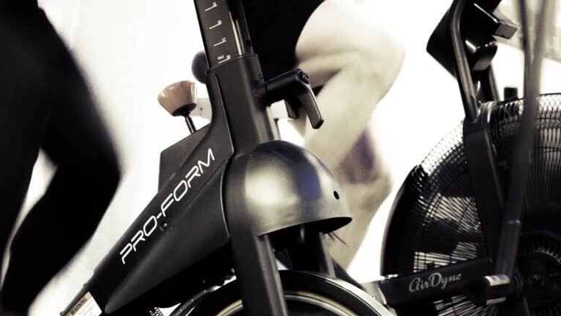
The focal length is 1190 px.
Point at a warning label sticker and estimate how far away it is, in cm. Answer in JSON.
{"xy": [81, 315], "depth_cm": 200.3}
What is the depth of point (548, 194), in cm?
235.8
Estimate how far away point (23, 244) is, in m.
2.129
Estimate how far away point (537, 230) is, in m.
2.362
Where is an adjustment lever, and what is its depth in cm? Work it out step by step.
Location: (292, 93)
Edge pixels: (269, 79), (323, 119)
Apparent size = √((323 - 269)² + (119 - 79)²) = 67 px
Real size ≈ 10.0 cm
Depth = focal length × real size / apparent size = 1190 × 10.0 / 67 = 177.6 cm
